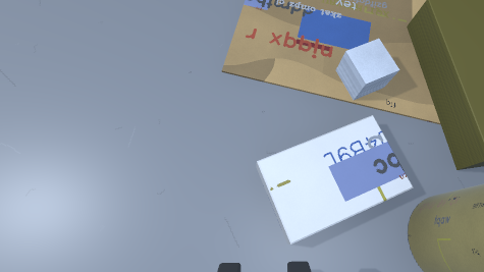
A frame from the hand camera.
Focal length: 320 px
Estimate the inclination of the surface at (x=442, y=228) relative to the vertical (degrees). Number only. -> 0
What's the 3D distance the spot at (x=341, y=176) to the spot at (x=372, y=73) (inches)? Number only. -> 3
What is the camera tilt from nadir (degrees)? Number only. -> 17
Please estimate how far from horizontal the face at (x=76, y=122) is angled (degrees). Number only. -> 0
